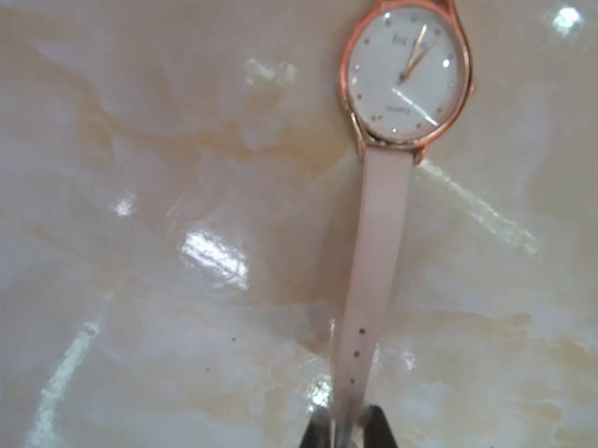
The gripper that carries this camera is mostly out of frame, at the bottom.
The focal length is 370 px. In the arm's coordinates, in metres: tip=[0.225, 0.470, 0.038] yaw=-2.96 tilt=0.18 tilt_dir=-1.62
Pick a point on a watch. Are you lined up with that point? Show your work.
Watch: pixel (404, 75)
Spot straight below the gripper: (338, 388)
Error right in the picture: about 0.014 m
Error up in the picture: about 0.083 m
Picture right, in the arm's axes = (cos(yaw), sin(yaw)) = (cos(-2.96), sin(-2.96)) = (-0.984, -0.181)
Picture up, in the arm's axes = (-sin(yaw), cos(yaw)) = (0.181, -0.984)
Move = error right * picture right + error up * picture up = 0.014 * (-0.984, -0.181) + 0.083 * (0.181, -0.984) = (0.001, -0.084) m
Goal = tip + move = (0.225, 0.470) + (0.001, -0.084) = (0.226, 0.386) m
Length of the move = sqrt(0.001^2 + (-0.084)^2) = 0.084 m
Lined up (within 0.02 m)? 0.084 >= 0.02, so no
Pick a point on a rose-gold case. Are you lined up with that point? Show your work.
Rose-gold case: pixel (390, 0)
Spot straight below the gripper: (338, 388)
Error right in the picture: about 0.011 m
Error up in the picture: about 0.098 m
Picture right, in the arm's axes = (cos(yaw), sin(yaw)) = (cos(-2.96), sin(-2.96)) = (-0.984, -0.181)
Picture up, in the arm's axes = (-sin(yaw), cos(yaw)) = (0.181, -0.984)
Move = error right * picture right + error up * picture up = 0.011 * (-0.984, -0.181) + 0.098 * (0.181, -0.984) = (0.007, -0.098) m
Goal = tip + move = (0.225, 0.470) + (0.007, -0.098) = (0.232, 0.372) m
Length of the move = sqrt(0.007^2 + (-0.098)^2) = 0.098 m
Lined up (within 0.02 m)? 0.098 >= 0.02, so no
